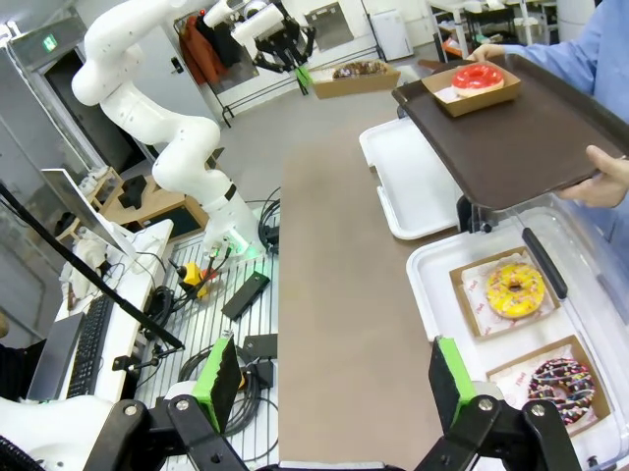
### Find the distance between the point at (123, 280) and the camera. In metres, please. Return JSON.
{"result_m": 1.103}

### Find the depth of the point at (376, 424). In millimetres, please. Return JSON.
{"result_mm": 455}

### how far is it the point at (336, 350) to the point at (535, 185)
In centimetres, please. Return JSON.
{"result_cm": 39.2}

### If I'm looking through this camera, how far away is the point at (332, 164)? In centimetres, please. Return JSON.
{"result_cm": 95.8}

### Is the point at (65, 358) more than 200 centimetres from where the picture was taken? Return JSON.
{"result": false}

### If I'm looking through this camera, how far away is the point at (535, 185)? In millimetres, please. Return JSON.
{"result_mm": 378}

